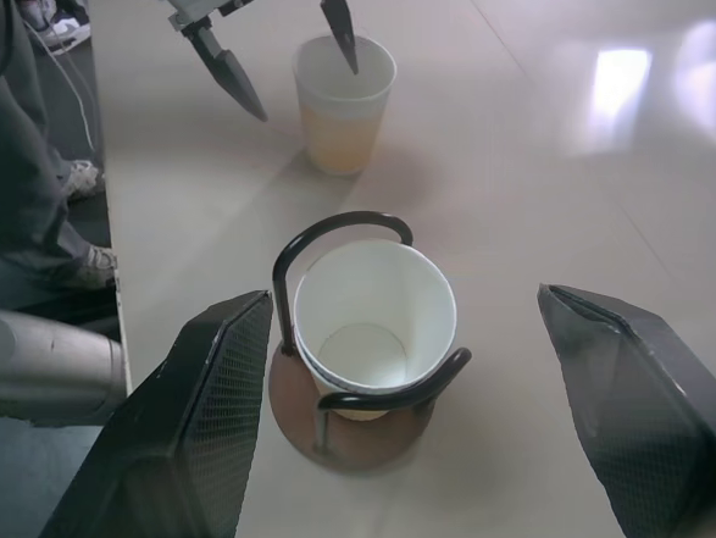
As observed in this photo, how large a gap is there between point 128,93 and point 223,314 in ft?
1.326

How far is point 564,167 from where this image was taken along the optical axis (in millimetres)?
417

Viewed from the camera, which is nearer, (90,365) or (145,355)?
(145,355)

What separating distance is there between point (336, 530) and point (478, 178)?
0.281m

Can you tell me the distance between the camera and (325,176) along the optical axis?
387 millimetres

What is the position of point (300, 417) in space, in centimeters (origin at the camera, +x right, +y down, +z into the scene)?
(-3.4, 8.8, 28.7)

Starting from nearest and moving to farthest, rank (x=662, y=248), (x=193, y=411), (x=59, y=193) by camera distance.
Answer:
(x=193, y=411)
(x=662, y=248)
(x=59, y=193)

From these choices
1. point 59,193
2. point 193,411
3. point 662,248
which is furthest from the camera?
point 59,193

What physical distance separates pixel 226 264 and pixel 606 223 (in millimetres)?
305

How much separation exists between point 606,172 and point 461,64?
0.573ft

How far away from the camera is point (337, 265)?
24.3cm

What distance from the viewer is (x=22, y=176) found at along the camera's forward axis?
820mm

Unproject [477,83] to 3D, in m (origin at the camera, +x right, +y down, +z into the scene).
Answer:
(0.116, -0.180, 0.461)

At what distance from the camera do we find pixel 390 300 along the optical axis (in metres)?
0.277

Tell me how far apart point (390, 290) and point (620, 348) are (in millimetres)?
196

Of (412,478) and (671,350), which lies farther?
(412,478)

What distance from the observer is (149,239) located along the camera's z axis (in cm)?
34.9

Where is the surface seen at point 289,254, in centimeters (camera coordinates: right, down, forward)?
(-3.2, -0.7, 22.8)

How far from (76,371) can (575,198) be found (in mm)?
452

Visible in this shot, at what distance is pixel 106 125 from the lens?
39.4 centimetres

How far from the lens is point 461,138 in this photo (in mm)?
421

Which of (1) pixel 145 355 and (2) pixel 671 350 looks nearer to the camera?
(2) pixel 671 350

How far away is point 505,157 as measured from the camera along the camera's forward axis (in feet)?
1.366
